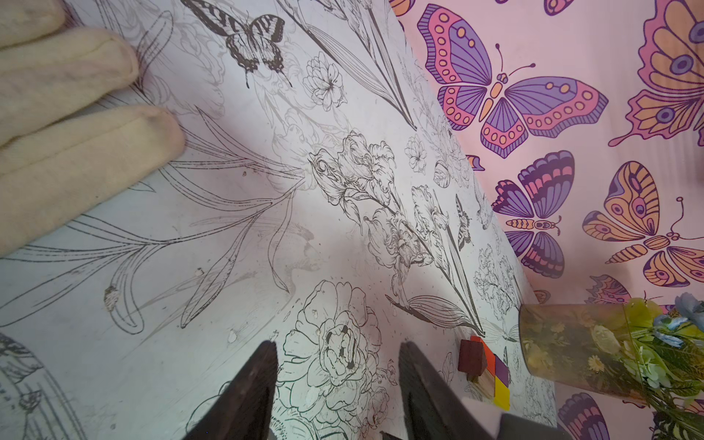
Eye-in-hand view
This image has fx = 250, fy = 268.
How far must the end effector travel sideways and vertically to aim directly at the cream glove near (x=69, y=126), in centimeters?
left: 13.1 cm, then up: 7.1 cm
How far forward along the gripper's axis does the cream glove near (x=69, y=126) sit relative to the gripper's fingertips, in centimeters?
6.2 cm
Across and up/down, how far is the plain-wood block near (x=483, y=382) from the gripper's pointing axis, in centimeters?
right: 20.6 cm, then down: 27.2 cm
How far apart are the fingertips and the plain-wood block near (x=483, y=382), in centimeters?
37.4 cm
